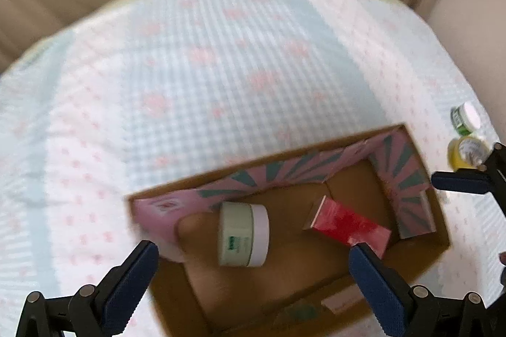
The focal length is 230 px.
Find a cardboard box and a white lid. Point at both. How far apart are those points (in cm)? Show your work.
Cardboard box: at (222, 318), depth ≈ 24.7 cm
White lid: at (259, 250), depth ≈ 22.5 cm
Gap across the image ≈ 10.9 cm
Depth gap = 24.7 − 22.5 = 2.2 cm
Total distance = √(gap across the image² + depth gap²) = √(10.9² + 2.2²) = 11.1 cm
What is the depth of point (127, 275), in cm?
7.5
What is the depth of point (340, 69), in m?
0.369
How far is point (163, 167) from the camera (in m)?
0.286
